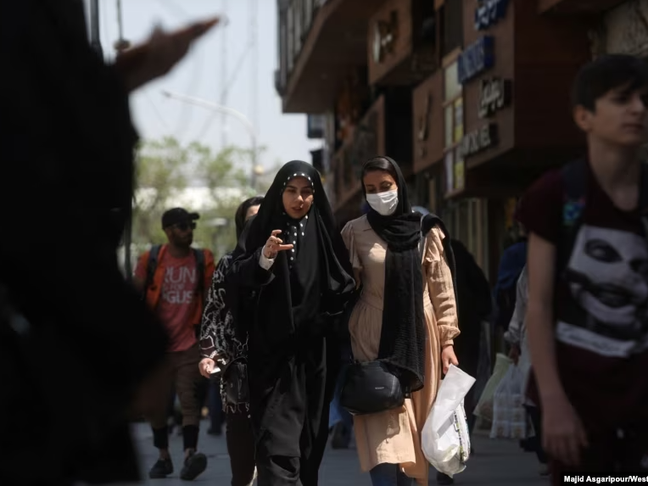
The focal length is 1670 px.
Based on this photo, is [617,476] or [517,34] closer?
[617,476]

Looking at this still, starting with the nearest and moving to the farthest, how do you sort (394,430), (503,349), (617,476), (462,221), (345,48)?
(617,476) < (394,430) < (503,349) < (462,221) < (345,48)

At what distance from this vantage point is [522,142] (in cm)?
1720

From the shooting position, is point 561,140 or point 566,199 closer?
point 566,199

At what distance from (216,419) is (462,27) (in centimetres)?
655

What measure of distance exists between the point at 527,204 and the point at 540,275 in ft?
0.64

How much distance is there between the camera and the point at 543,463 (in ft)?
39.4

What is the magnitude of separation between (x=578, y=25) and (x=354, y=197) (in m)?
21.0

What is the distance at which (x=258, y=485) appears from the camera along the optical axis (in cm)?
841

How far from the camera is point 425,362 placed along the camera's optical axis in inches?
336

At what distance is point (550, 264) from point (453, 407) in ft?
13.0

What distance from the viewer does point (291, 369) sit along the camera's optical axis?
27.8 feet

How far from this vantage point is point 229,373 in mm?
8774

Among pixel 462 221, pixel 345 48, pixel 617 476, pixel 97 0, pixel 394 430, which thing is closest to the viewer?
pixel 617 476

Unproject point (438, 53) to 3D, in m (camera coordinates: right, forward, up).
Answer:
(1.65, 24.06, 2.72)

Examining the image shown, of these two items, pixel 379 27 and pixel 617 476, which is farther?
pixel 379 27

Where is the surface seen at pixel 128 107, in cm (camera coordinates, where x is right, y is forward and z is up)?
(-36, 304, 25)

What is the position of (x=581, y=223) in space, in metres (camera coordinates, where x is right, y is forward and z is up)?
(0.67, 4.37, 0.05)

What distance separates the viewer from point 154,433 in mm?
12292

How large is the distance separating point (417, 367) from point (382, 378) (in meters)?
0.24

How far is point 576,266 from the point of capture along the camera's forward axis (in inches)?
172

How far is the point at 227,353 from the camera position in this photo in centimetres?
887

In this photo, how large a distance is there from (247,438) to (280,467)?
0.67 metres
